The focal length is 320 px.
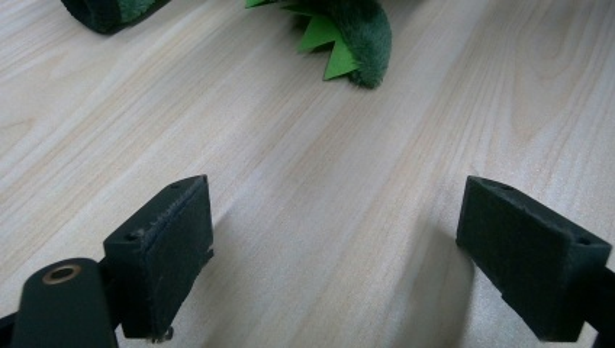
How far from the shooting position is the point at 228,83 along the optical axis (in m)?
0.14

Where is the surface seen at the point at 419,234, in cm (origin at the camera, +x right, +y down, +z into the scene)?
(3.7, 2.0, 10.5)

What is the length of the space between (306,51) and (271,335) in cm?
11.7

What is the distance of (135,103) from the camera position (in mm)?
130

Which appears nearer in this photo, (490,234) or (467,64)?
(490,234)

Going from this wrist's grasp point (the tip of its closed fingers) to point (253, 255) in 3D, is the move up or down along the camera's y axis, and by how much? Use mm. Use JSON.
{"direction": "down", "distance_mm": 19}

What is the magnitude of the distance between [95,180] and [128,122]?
0.087 feet

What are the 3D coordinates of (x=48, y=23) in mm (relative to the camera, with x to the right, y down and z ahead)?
(-127, -74, 154)

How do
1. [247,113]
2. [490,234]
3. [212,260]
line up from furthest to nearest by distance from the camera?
[247,113] → [212,260] → [490,234]

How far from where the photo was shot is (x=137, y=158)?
0.387 feet

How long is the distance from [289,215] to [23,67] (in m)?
0.14

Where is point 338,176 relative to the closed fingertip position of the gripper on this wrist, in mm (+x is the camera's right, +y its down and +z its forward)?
(2, -7, 2)

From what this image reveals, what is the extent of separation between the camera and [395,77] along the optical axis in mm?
138

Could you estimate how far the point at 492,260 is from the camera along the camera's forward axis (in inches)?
3.12

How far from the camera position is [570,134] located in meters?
0.12

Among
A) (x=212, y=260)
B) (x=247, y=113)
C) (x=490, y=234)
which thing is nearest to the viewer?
(x=490, y=234)

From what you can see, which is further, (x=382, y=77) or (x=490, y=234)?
(x=382, y=77)

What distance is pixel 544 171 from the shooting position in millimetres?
116

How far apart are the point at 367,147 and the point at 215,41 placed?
0.292ft

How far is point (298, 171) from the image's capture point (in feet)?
0.38

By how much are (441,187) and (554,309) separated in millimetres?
55

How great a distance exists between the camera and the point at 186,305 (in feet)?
0.31

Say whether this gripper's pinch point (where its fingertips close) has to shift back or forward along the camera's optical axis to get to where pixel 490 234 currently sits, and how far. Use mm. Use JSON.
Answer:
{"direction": "back", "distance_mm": 34}

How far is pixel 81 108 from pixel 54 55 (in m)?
0.04

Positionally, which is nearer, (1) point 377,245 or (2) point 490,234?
(2) point 490,234

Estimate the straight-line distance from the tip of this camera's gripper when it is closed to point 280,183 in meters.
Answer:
0.02

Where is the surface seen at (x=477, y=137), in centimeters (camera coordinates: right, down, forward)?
(6.7, -1.5, 12.3)
